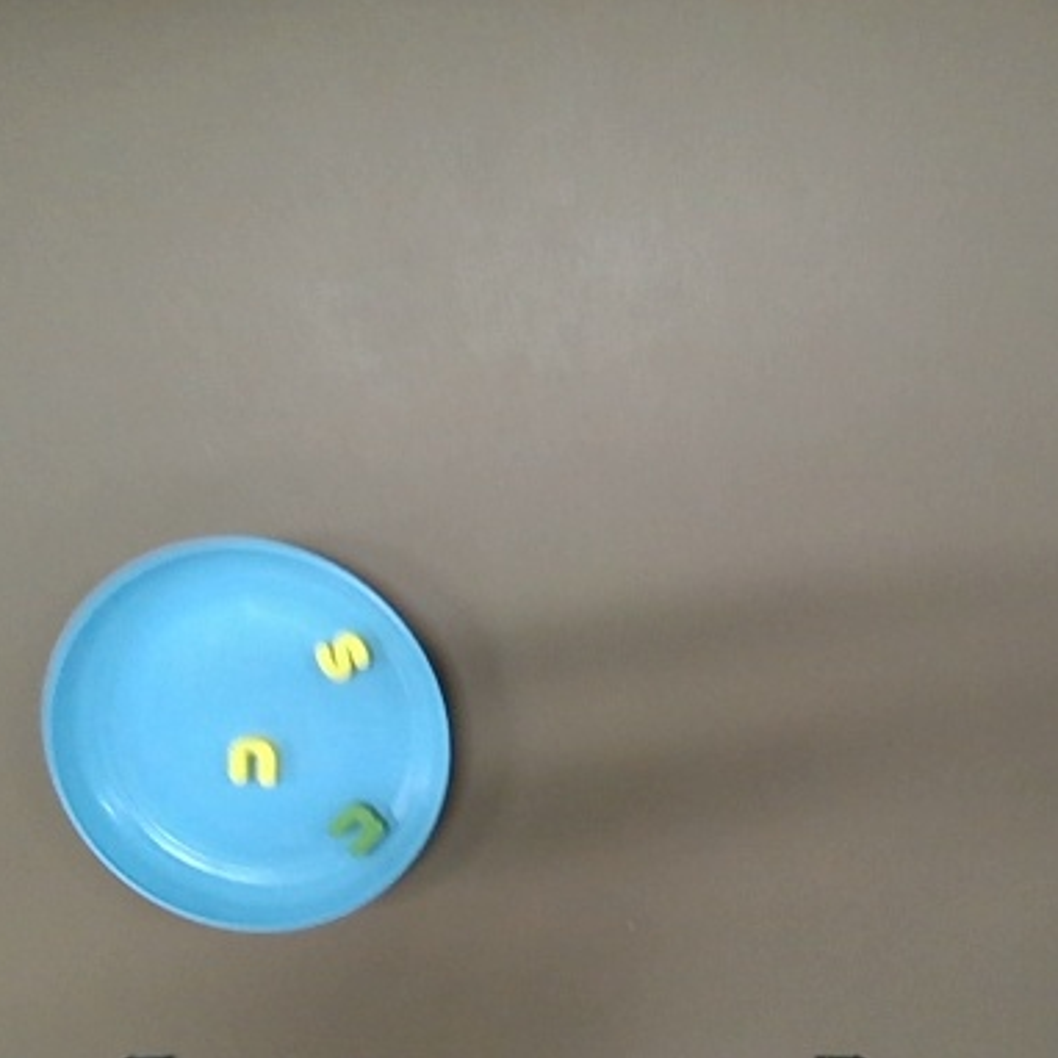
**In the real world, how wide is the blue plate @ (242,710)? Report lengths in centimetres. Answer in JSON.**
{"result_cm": 19.8}

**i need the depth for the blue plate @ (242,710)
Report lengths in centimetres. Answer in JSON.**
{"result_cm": 53.8}

